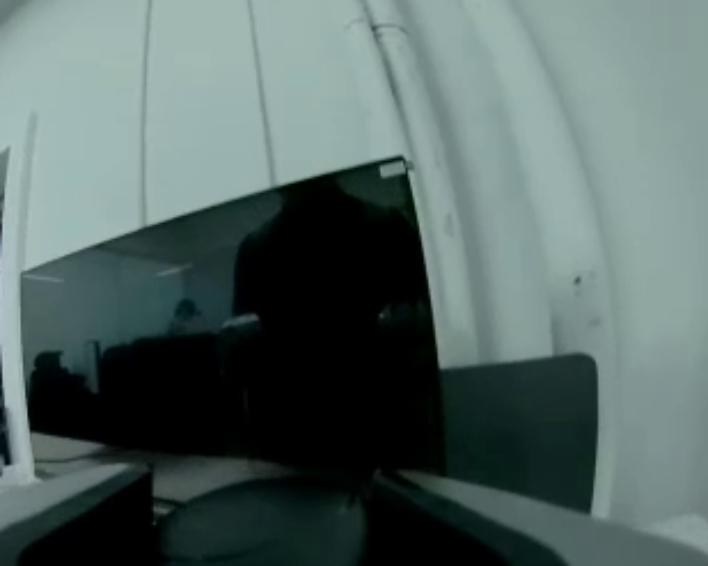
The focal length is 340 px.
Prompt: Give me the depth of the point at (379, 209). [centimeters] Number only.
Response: 31.9

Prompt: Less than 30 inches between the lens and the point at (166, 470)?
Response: yes

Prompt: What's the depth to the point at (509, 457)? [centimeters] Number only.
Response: 37.7

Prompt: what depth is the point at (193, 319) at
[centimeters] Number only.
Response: 34.2

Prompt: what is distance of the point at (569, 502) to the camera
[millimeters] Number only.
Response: 361

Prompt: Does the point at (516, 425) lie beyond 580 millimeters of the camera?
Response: no

